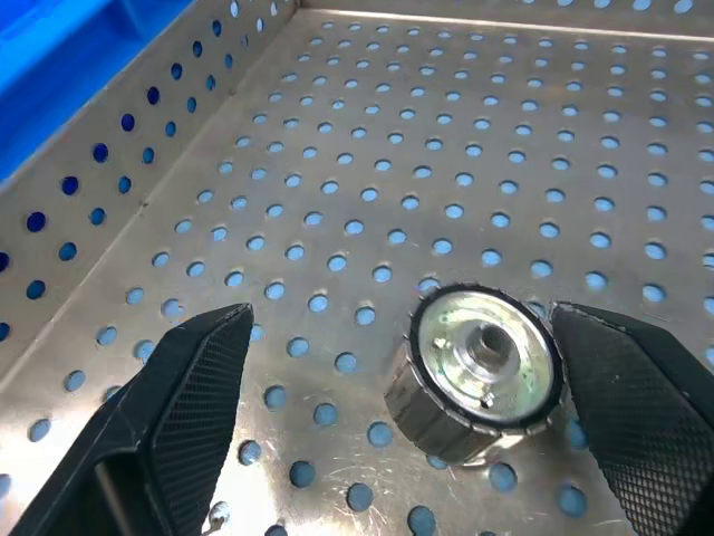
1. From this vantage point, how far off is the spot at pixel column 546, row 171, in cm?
17.0
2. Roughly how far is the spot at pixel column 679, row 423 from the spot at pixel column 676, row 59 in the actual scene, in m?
0.208
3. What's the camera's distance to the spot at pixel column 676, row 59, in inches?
7.9
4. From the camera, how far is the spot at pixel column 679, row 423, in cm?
6.4
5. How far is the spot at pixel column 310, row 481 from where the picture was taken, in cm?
11.7
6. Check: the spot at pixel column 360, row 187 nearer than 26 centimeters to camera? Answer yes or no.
Yes
